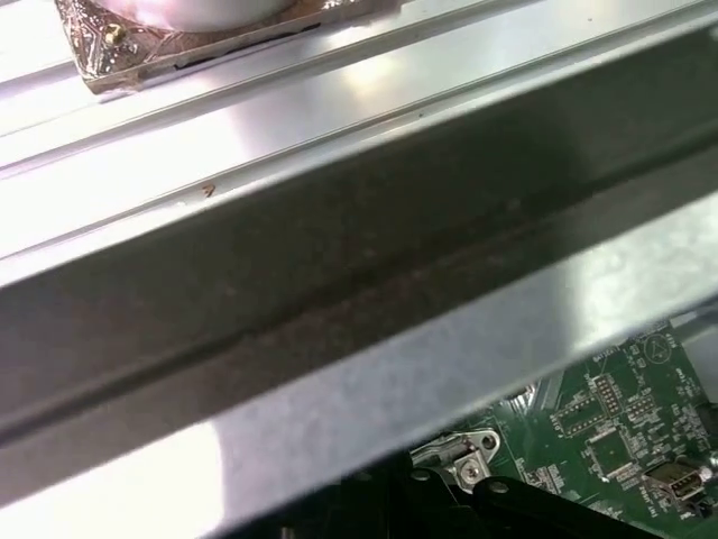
> does the spot at pixel (512, 421) sit closer to the lens than the spot at pixel (356, 491) does
True or false?
false
> Kindly provide the distance between the spot at pixel (477, 467) and the spot at pixel (231, 80). Roughly is fine. Write numbers in words.
eight inches
> The spot at pixel (199, 122) — depth? Roughly is fine. Write numbers in words.
eight inches
